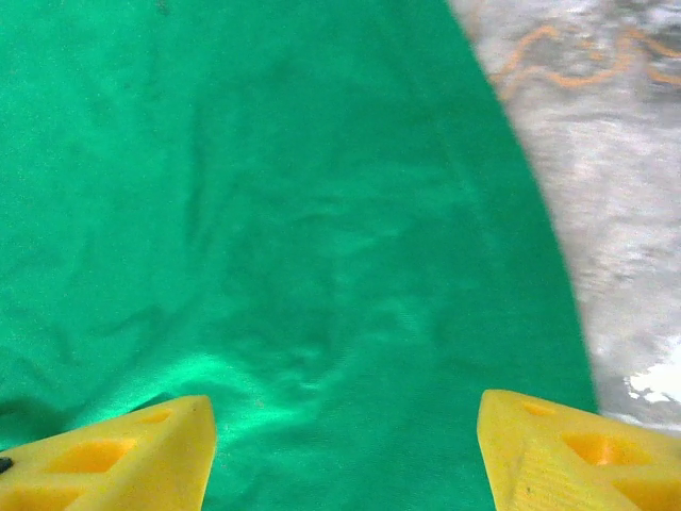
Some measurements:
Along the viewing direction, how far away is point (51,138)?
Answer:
Roughly 18.2 cm from the viewpoint.
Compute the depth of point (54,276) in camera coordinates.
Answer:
Its depth is about 19.8 cm.
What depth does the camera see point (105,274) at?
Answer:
Depth: 18.5 cm.
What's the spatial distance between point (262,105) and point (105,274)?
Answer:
About 10.7 cm, straight-line.
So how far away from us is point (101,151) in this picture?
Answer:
It's about 17.3 cm away.
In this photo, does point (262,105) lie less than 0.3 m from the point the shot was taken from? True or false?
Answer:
True
